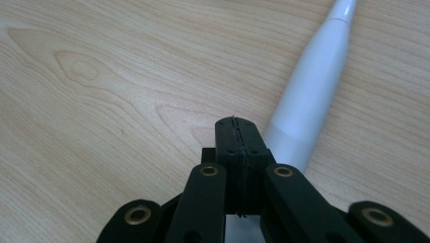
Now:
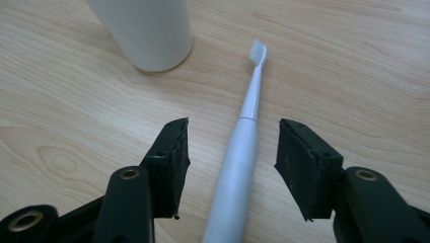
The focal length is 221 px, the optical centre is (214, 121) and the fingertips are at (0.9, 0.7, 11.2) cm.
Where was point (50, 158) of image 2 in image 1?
[68, 63]
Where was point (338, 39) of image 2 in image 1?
out of view
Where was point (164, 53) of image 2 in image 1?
out of view
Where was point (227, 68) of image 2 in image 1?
out of view
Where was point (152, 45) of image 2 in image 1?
out of view
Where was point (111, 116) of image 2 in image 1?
[142, 22]
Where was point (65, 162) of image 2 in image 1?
[86, 68]
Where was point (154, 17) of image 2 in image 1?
out of view
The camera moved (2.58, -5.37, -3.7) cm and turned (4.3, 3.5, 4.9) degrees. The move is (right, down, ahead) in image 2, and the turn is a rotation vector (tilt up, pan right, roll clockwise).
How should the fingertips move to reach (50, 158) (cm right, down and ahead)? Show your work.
Same point in image 1: (68, 63)
Lens distortion: small
Corrected for the turn = (68, 63) rotated by (-4.3, -3.5, -4.9) degrees = (46, 92)
Parallax in y = 92 - 158 = -66 px
Pixels from centre = 92 - 121 = -29 px
Depth = (focal length × move down - pixels from centre × move ahead) / parallax = (221 × (-5.37) - (-29) × (-3.7)) / (-66) = (-1186.77 - 107.3) / (-66) = -1294.07 / (-66) = 19.6 cm
Right of the camera ≈ -14.7 cm
Down from the camera ≈ 3.4 cm
Offset = (right, down, depth) - fingertips = (-14.7, 3.4, 19.6) - (0.9, 0.7, 11.2) = (-15.6, 2.7, 8.4) cm
Would closing now pinch that exact spot? no
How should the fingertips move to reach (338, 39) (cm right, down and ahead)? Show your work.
Same point in image 1: out of view, so can't triangulate
Depth ≈ 22.0 cm
Right of the camera = (x - centre x) × depth / focal length = (338 - 214) × 22.0 / 221 = 12.3 cm
Down from the camera = (y - centre y) × depth / focal length = (39 - 121) × 22.0 / 221 = -8.2 cm
Offset = (right, down, depth) - fingertips = (12.3, -8.2, 22.0) - (0.9, 0.7, 11.2) = (11.4, -8.9, 10.8) cm
Would closing now pinch that exact spot? no
